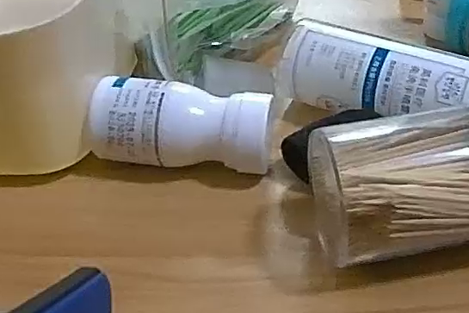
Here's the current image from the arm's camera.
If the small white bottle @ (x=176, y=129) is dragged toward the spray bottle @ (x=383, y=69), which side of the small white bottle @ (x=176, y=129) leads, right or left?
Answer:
right
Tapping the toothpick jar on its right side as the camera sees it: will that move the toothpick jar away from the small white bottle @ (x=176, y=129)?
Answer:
no
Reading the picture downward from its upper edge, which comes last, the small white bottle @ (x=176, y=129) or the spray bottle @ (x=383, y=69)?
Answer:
the small white bottle
